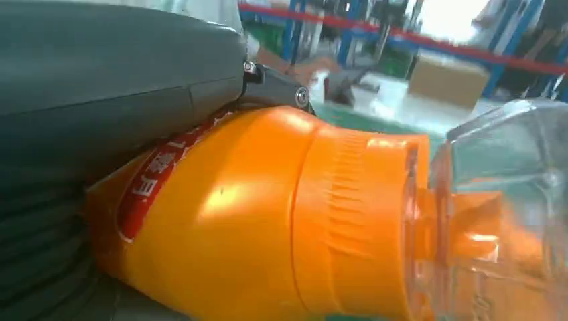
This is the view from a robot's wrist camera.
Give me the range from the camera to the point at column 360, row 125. 664 millimeters
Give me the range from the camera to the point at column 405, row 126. 733 millimeters
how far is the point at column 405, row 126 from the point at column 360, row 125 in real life 150 millimeters
